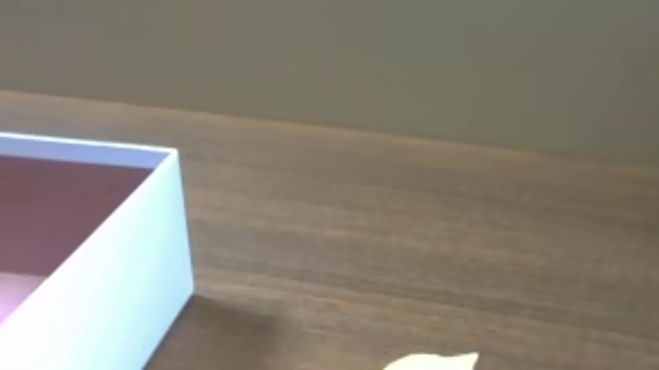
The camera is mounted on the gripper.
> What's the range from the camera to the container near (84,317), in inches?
Roughly 12.7 inches
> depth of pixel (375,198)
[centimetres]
Roughly 54.5 centimetres
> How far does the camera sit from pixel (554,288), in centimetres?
Roughly 43.8 centimetres
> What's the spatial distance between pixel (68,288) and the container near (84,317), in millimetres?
Roughly 21 millimetres
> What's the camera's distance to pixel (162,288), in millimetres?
Roughly 402 millimetres
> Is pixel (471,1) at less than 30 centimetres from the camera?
No
